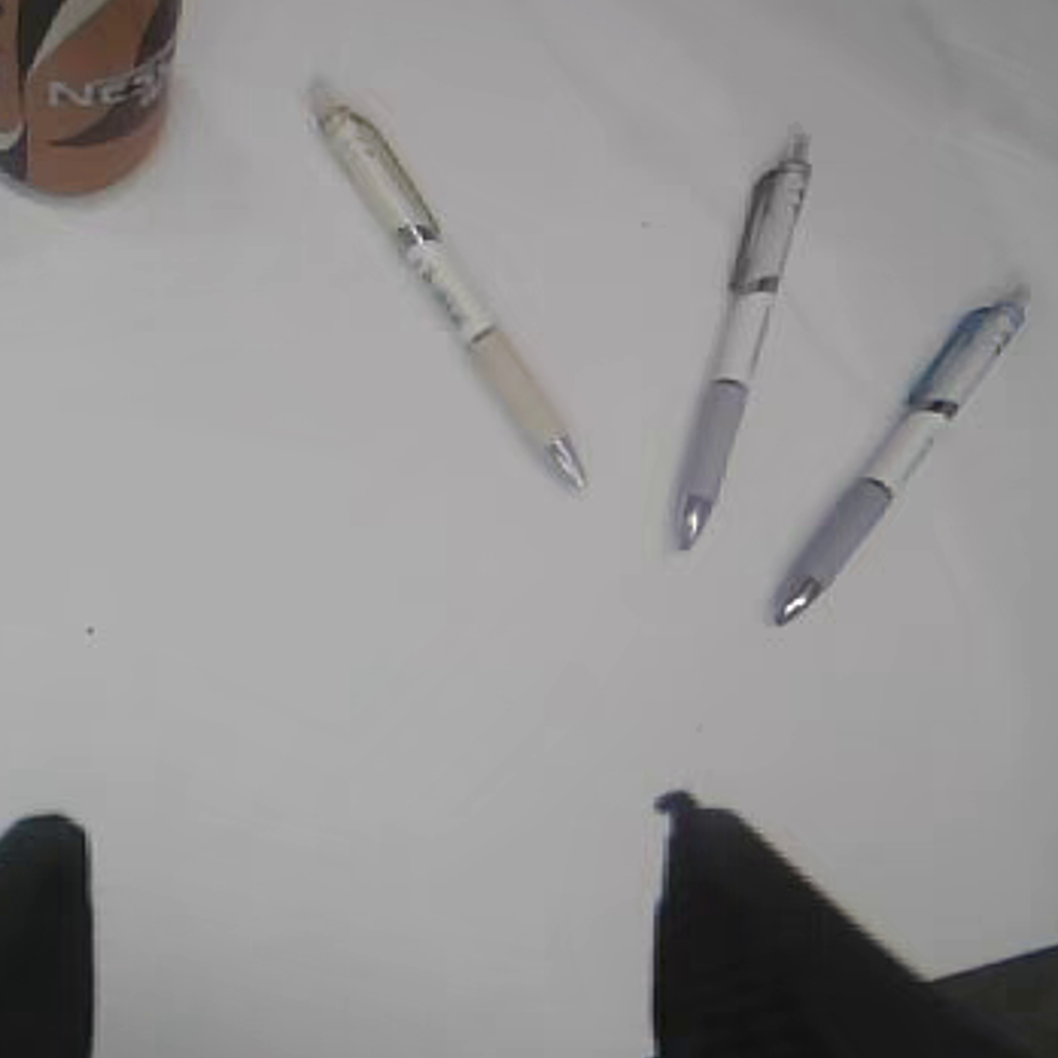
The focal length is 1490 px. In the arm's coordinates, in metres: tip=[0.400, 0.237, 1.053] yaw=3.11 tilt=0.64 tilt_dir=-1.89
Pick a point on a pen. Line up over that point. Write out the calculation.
Pen: at (360, 147)
Going straight down, the gripper lands at: (134, 903)
Error right in the image: about 0.059 m
Error up in the image: about 0.226 m
Image right, in the arm's axes = (cos(yaw), sin(yaw)) = (cos(3.11), sin(3.11)) = (-1.000, 0.032)
Image up, in the arm's axes = (-sin(yaw), cos(yaw)) = (-0.032, -1.000)
Move = error right * image right + error up * image up = 0.059 * (-1.000, 0.032) + 0.226 * (-0.032, -1.000) = (-0.066, -0.224) m
New position = tip + move = (0.400, 0.237) + (-0.066, -0.224) = (0.334, 0.013) m
Length of the move = sqrt((-0.066)^2 + (-0.224)^2) = 0.234 m
Lined up to begin with (within 0.02 m)? 0.234 >= 0.02, so no
